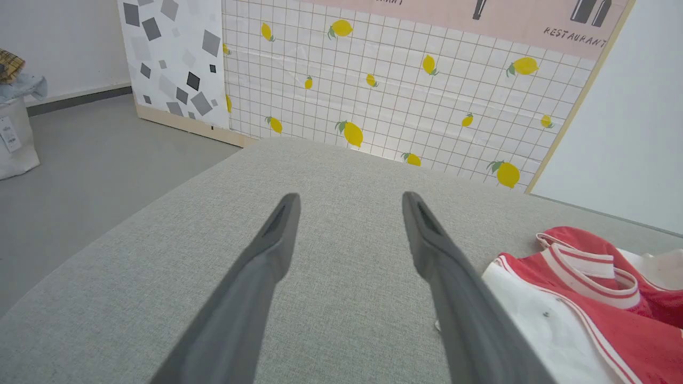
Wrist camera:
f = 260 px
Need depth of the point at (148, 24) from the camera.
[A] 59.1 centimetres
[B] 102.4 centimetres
B
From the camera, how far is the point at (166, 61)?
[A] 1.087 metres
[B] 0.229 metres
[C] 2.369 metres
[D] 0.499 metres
A
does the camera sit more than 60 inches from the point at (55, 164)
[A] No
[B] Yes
A
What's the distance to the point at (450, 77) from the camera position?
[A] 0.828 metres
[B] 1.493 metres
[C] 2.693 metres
A
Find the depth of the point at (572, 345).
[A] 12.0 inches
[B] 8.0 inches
B
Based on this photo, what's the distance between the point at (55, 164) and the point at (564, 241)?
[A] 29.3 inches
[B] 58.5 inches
B
